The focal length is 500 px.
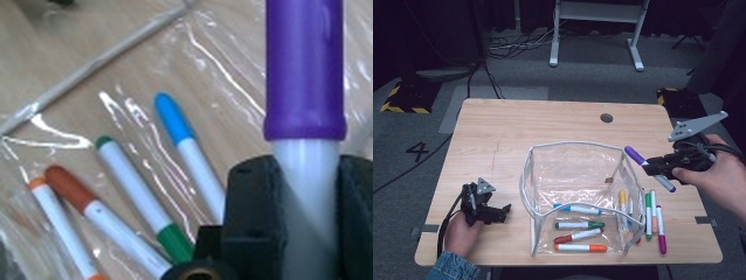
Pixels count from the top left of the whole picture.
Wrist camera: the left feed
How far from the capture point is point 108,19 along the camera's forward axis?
1.447 ft

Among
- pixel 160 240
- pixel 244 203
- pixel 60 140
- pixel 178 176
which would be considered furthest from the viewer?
pixel 60 140

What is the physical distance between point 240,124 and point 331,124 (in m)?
0.27

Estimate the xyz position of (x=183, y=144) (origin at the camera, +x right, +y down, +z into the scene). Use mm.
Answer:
(-1, 4, 368)

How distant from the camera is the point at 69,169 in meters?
0.39

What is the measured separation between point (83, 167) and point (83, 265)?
78 mm

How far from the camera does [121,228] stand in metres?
0.35

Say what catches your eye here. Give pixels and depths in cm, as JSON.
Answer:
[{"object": "purple marker", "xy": [305, 35], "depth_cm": 11.3}]

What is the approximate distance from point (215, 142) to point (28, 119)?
0.487 feet

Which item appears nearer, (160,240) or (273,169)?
(273,169)

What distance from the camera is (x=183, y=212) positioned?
1.191ft

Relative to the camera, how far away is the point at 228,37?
1.363 ft

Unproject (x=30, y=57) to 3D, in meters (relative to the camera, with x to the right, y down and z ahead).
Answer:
(-0.126, -0.067, 0.436)

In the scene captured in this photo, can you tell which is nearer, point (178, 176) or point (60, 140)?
point (178, 176)

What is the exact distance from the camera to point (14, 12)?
1.499ft

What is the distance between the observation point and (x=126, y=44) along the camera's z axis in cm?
42.1

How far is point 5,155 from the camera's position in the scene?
40.3 cm

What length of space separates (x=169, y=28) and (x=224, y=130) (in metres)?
0.11
